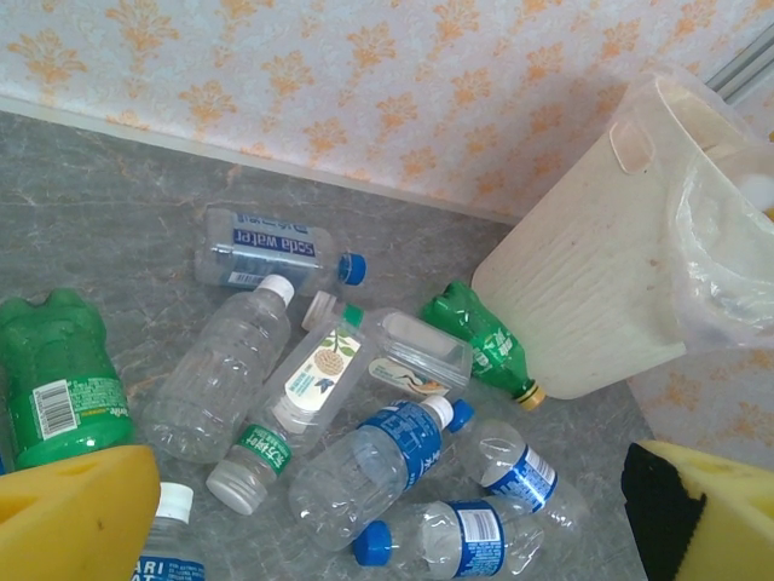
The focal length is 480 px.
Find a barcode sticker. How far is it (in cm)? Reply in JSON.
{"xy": [52, 398], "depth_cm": 27.0}
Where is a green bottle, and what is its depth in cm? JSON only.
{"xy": [455, 311], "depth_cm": 51.0}
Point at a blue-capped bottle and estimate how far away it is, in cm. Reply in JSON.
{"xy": [243, 248], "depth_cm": 40.5}
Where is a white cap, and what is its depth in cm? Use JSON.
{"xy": [175, 501], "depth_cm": 28.6}
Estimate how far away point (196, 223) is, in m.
0.46
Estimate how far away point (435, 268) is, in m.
0.61
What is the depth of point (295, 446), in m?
0.35
